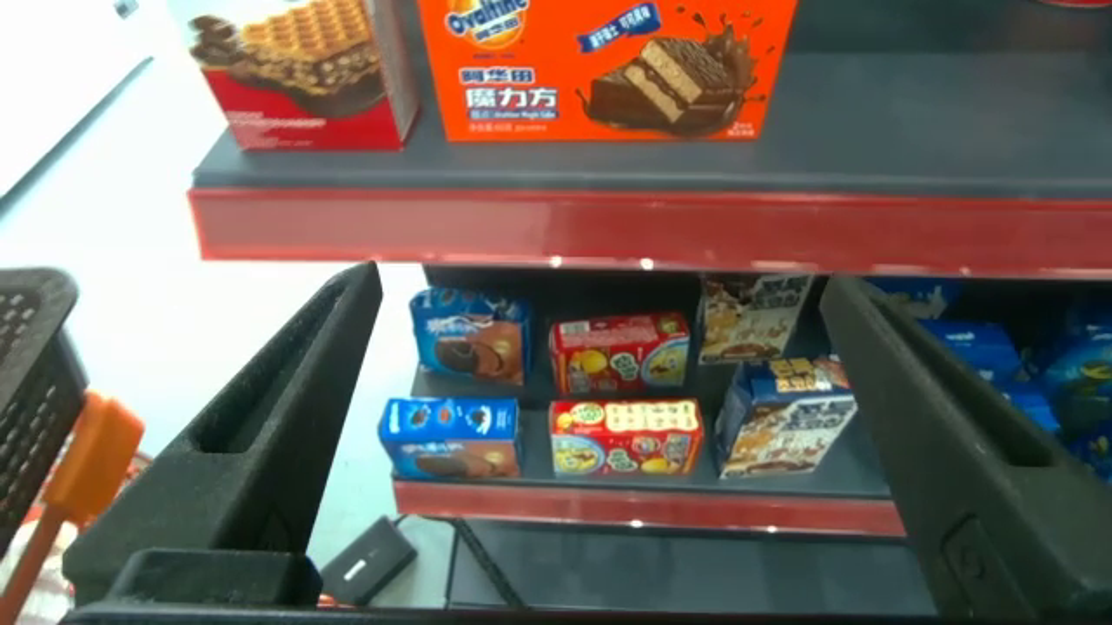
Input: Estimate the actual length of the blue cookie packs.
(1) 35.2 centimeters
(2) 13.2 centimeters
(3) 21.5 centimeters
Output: 2
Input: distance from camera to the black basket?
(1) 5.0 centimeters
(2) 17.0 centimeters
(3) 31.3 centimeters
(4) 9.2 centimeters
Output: 3
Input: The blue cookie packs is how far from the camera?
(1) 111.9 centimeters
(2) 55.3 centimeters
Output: 2
